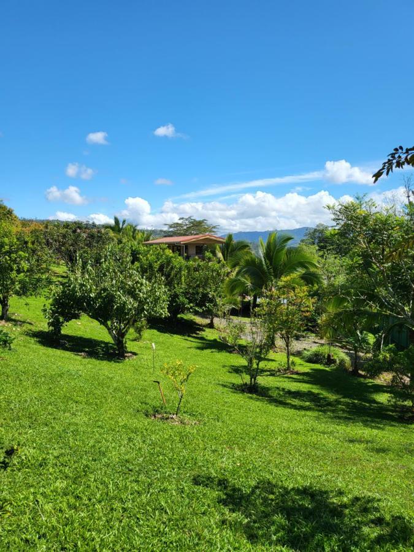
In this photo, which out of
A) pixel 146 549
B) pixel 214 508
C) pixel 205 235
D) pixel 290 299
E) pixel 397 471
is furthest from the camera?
pixel 205 235

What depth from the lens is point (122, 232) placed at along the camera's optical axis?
4662 cm

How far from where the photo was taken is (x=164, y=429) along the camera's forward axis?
254 inches

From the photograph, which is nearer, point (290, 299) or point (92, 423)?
point (92, 423)

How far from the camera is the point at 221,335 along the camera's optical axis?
50.5ft

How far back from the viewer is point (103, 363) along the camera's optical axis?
37.3ft

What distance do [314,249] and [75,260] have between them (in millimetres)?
24949

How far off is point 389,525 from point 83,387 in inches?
253

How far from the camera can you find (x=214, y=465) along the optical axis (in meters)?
5.16

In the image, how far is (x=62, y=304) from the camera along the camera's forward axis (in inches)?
497

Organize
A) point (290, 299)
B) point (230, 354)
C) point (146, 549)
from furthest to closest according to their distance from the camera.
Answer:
point (230, 354) > point (290, 299) > point (146, 549)

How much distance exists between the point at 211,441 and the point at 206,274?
17523mm

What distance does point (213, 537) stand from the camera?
356 cm

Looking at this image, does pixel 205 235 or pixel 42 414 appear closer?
pixel 42 414

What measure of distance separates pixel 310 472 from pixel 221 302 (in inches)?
630

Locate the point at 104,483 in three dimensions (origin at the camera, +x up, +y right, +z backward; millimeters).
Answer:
(-2573, -1269, -4285)

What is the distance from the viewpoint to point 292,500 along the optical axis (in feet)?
14.5

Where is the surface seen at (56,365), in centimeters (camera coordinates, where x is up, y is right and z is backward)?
(-248, -414, -953)

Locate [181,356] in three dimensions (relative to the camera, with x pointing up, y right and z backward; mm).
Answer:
(-3553, -1108, -15234)

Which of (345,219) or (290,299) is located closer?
(345,219)

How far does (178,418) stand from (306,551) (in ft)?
13.5

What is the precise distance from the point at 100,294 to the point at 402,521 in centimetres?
1008

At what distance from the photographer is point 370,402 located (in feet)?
40.5
